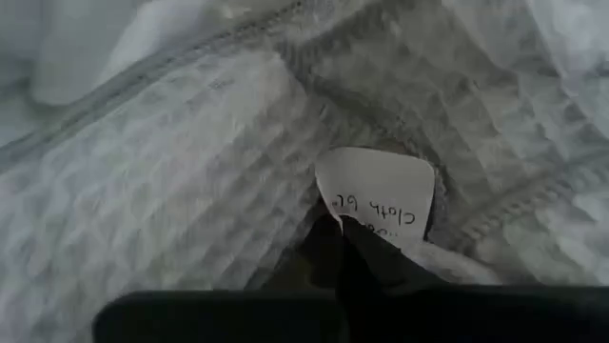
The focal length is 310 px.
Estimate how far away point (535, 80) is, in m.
0.103
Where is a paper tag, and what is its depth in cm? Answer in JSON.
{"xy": [375, 184], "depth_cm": 10.9}
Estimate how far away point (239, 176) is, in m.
0.102
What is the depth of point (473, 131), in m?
0.106
